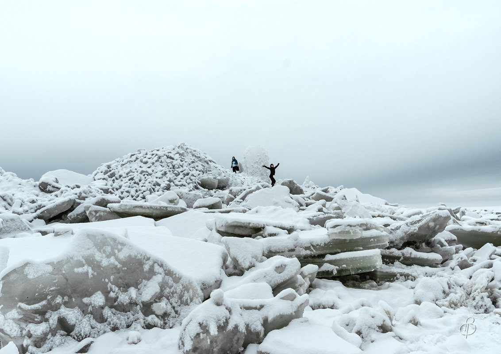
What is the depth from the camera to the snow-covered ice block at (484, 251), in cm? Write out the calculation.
Opposite edges: (492, 244), (474, 262)
Real span across the line of sight ≈ 34.4 cm
Apparent span = √((492 - 474)² + (262 - 244)²) = 25 px
Focal length ≈ 320 px
Distance = focal length · real span / apparent span = 320 · 34.4 / 25 = 440.3 cm
